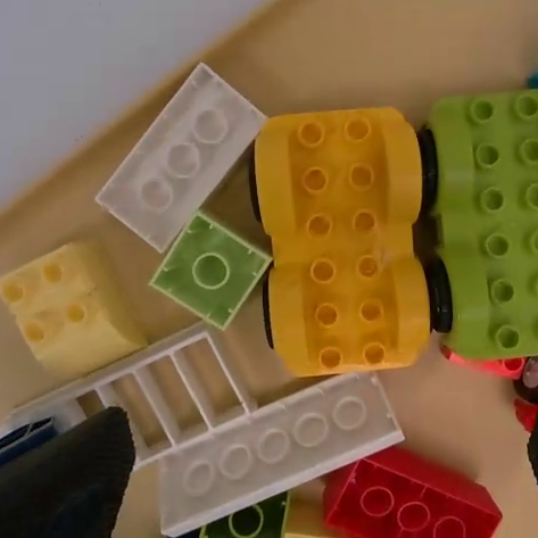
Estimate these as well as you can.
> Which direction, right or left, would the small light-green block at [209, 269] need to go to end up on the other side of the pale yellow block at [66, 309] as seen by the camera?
Left
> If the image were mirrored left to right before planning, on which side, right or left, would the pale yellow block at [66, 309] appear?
Right
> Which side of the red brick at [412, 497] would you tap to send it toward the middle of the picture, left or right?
Right
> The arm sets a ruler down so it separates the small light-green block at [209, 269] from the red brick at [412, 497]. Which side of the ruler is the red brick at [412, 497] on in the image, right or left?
Right
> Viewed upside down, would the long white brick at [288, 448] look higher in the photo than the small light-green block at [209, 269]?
Yes
